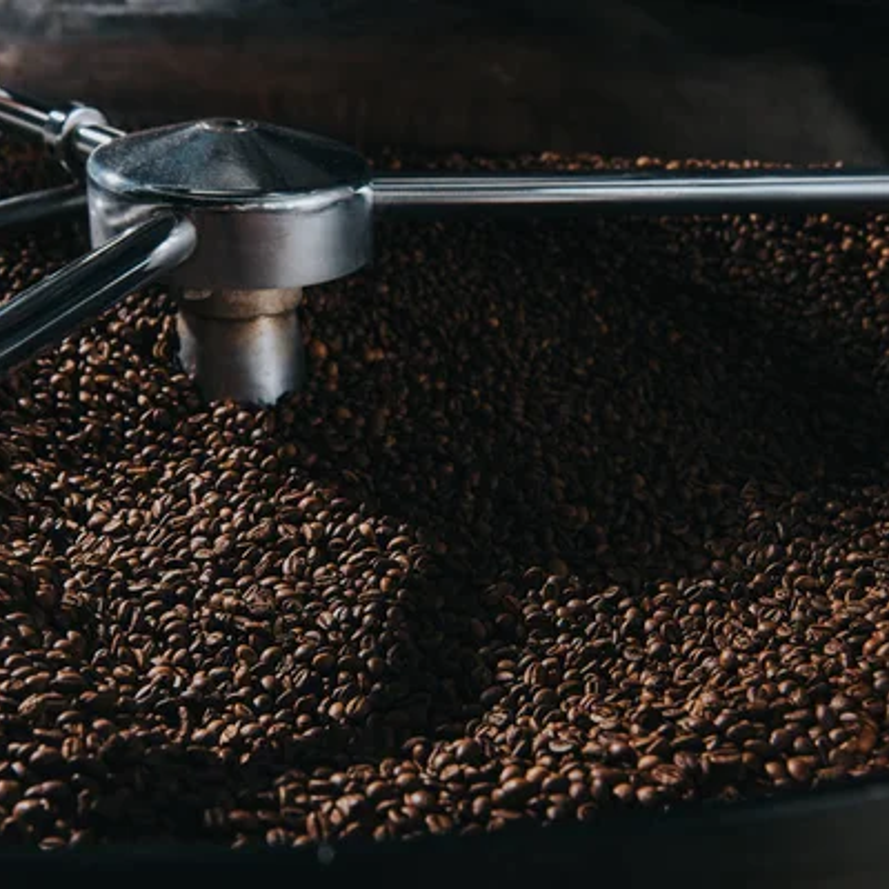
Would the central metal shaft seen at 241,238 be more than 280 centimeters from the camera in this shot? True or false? false
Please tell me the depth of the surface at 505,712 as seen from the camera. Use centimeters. 102.0 centimeters
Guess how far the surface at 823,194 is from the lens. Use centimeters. 117.6 centimeters
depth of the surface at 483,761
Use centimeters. 97.7 centimeters
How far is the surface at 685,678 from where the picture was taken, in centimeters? 103.8 centimeters
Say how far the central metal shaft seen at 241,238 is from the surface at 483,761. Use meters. 0.326 meters
